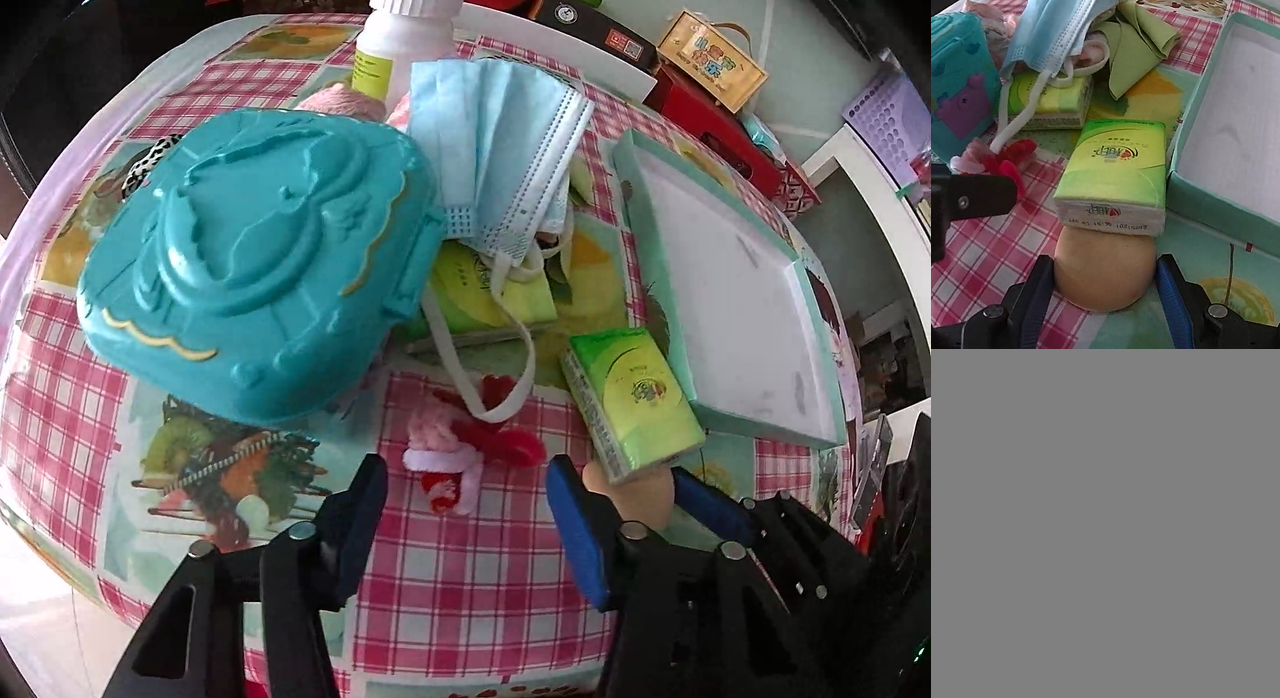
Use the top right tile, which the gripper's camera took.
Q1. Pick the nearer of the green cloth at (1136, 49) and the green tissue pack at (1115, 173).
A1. Of the green cloth at (1136, 49) and the green tissue pack at (1115, 173), the lower depth value goes to the green tissue pack.

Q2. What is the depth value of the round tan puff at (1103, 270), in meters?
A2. The camera sees the round tan puff at (1103, 270) at a depth of 0.107 m.

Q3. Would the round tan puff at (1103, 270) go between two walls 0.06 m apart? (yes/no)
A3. Yes.

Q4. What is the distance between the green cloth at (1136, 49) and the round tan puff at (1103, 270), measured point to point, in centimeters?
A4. The straight-line distance between the green cloth at (1136, 49) and the round tan puff at (1103, 270) is 16.1 cm.

